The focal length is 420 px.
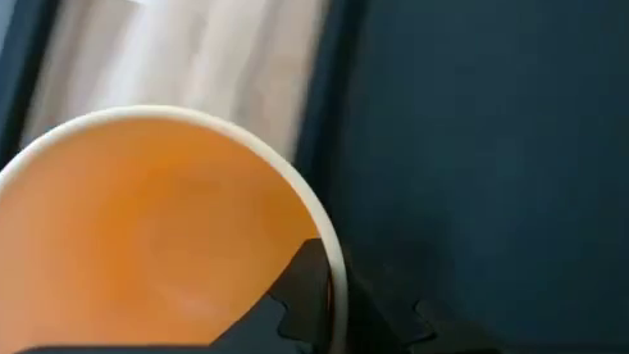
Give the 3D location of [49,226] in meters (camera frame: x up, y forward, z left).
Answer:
(-0.014, 0.113, 0.075)

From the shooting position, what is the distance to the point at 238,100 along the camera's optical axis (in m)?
0.254

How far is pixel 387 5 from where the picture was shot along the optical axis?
9.48 inches

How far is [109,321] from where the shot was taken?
12.5cm

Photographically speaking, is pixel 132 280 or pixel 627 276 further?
pixel 627 276

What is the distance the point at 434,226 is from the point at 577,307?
8.4 cm

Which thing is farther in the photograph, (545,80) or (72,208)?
(545,80)

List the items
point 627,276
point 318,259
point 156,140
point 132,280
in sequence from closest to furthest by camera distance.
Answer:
point 318,259 < point 156,140 < point 132,280 < point 627,276

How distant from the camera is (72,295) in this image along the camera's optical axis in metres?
0.120

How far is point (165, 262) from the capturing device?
0.136 metres

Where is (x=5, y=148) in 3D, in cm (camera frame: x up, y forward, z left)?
(2.0, 26.8, 20.8)

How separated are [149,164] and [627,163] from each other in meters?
0.239

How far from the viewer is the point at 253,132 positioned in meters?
0.250

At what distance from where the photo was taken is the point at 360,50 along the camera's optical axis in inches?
9.38

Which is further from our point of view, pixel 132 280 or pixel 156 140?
pixel 132 280

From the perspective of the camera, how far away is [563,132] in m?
0.230

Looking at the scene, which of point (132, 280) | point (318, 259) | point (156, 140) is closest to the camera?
point (318, 259)

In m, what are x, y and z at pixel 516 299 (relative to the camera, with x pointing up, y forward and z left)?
(-0.066, 0.227, -0.109)

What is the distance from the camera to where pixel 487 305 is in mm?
229

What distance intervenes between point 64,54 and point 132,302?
217 mm

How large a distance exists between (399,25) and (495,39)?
53 mm

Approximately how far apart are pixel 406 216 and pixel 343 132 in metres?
0.059

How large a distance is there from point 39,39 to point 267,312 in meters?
0.291
